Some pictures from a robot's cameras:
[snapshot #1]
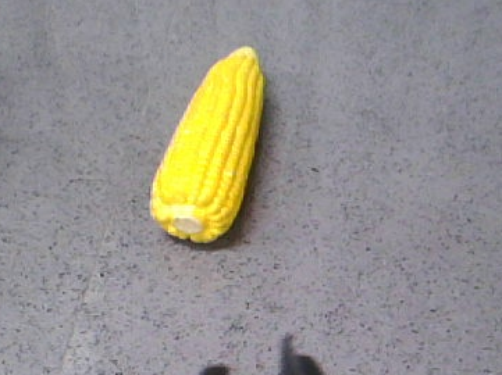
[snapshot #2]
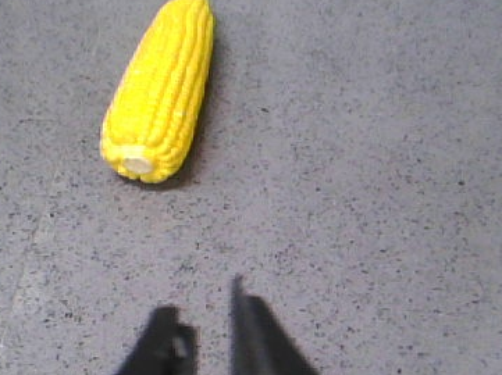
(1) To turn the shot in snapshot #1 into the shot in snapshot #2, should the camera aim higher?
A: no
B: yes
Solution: A
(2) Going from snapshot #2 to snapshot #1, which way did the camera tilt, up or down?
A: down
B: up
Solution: B
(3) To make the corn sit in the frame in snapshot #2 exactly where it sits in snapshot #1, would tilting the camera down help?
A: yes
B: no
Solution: B
